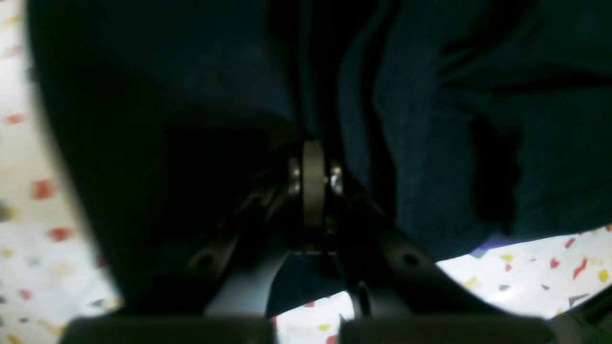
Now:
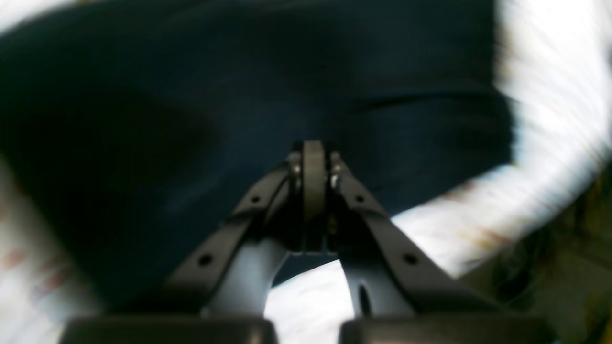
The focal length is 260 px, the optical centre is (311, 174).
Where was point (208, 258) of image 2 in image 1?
on the gripper
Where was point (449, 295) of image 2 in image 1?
on the gripper
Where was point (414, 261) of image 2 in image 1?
on the gripper
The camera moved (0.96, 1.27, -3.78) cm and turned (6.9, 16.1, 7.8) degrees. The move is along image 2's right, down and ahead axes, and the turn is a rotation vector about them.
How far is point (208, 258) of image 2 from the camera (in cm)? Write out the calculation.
Match in image 1: it moves with the camera, so can't triangulate
Depth: about 6.5 cm
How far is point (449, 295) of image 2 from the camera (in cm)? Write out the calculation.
Match in image 1: it moves with the camera, so can't triangulate
Depth: about 5.3 cm
